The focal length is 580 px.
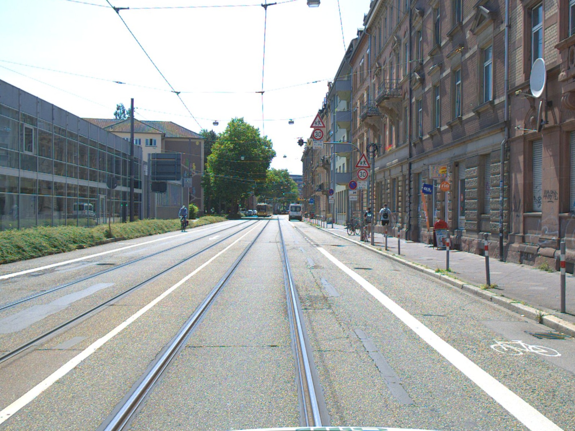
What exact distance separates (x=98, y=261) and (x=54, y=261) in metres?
1.22

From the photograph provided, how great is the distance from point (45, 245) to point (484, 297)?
15.0 m

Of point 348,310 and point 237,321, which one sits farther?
point 348,310

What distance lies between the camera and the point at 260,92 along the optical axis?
21214mm

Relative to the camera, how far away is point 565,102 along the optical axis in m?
12.3

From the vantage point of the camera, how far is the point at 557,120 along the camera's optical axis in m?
14.3

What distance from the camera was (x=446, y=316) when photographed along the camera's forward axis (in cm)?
864

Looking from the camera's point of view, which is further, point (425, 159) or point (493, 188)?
point (425, 159)

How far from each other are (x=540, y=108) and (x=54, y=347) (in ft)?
41.5

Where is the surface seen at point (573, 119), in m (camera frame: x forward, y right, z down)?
(13.59, 6.83, -2.19)

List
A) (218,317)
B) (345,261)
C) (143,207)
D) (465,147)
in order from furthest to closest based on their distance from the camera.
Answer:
(143,207)
(465,147)
(345,261)
(218,317)

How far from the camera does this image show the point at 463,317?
872 cm

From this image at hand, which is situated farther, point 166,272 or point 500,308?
point 166,272

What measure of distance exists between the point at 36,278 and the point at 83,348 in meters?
7.10

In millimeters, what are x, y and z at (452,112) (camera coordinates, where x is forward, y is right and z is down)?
(23060, 6641, -3926)

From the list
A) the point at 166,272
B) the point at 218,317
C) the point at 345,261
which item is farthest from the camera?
the point at 345,261

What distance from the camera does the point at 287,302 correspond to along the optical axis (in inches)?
378

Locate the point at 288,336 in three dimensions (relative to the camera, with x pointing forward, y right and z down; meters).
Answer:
(7.12, 0.02, 1.41)

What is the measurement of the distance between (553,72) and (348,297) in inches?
337

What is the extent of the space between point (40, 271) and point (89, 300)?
16.3 ft

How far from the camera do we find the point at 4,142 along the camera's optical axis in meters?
28.2

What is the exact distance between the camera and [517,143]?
55.1ft

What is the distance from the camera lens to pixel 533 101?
15649 mm
